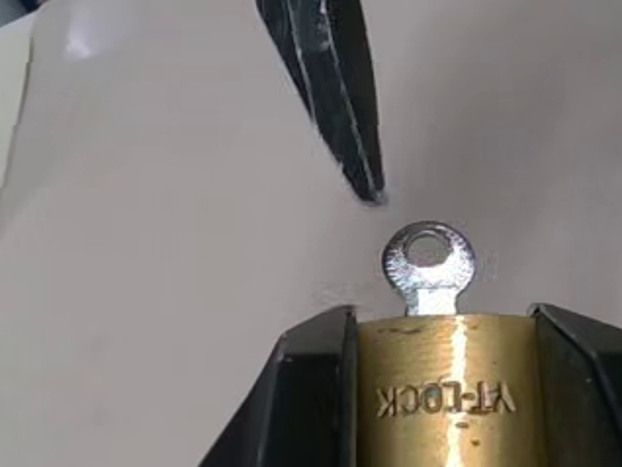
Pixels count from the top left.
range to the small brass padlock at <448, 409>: 89 millimetres
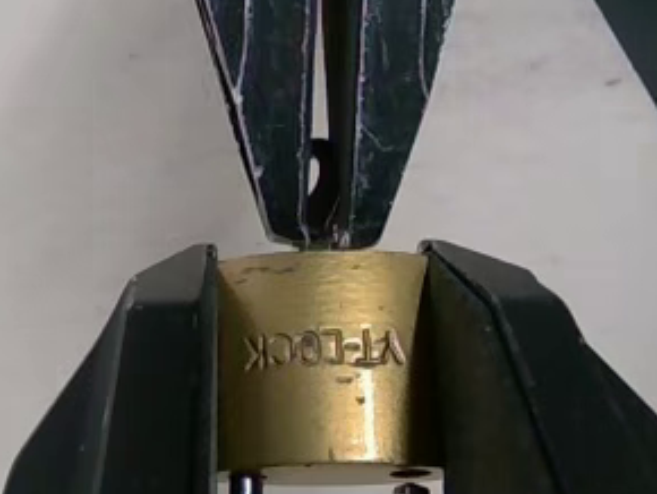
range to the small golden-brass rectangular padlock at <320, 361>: 87 millimetres
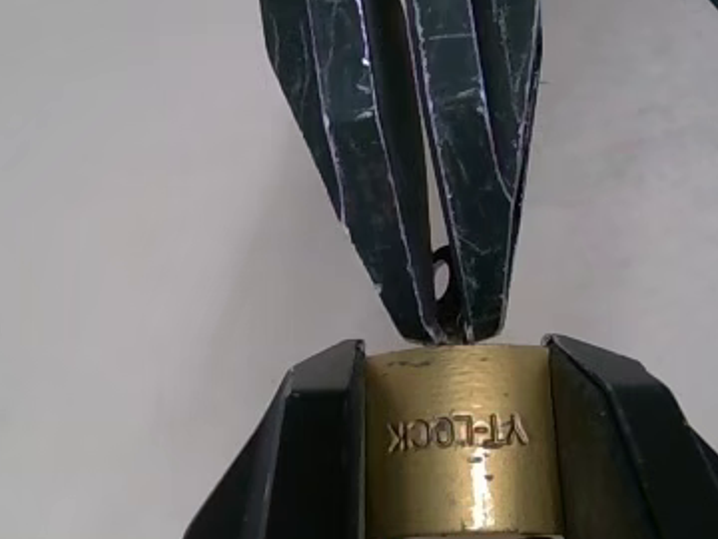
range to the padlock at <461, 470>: 88 millimetres
